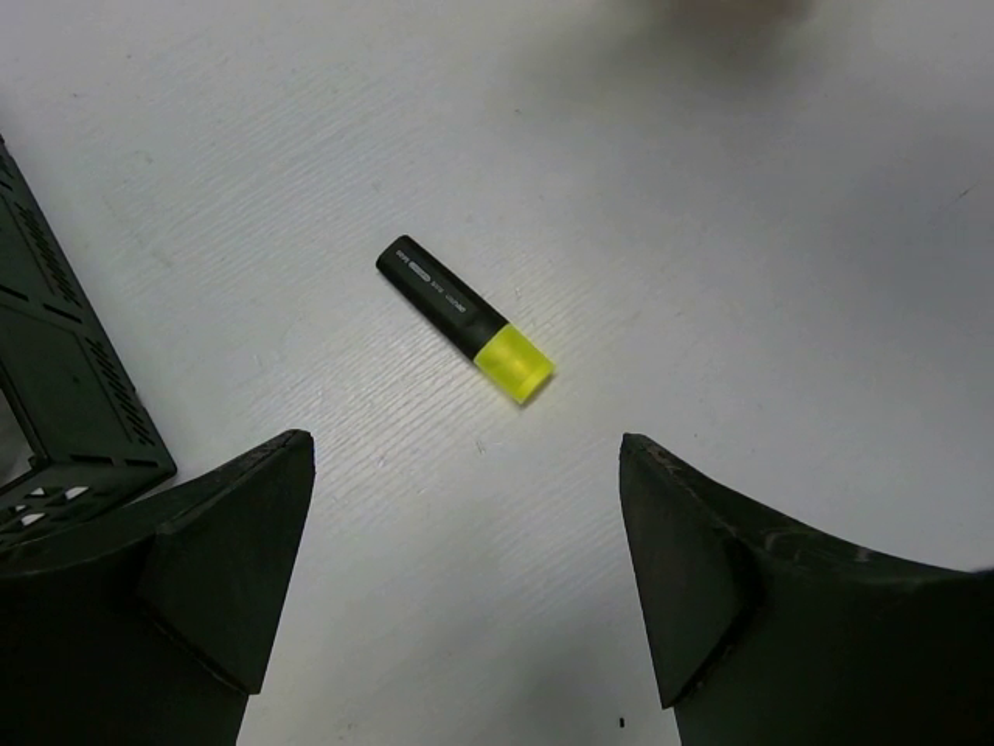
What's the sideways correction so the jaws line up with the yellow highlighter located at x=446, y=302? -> About 1.5 cm to the left.
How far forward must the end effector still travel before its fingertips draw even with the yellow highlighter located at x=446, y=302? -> It's 14.1 cm.
